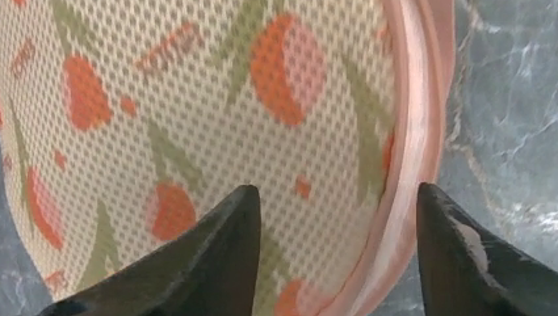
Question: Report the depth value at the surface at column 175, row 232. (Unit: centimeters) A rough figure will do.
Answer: That's 18 cm.

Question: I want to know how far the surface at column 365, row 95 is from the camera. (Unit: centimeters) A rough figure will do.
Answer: Looks like 15 cm.

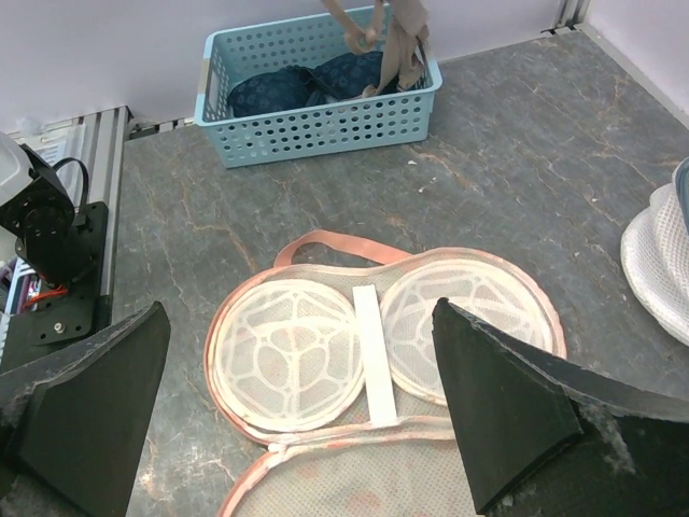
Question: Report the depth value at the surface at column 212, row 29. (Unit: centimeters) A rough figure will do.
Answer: That's 66 cm.

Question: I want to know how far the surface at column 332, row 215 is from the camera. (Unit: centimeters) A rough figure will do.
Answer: Looks like 55 cm.

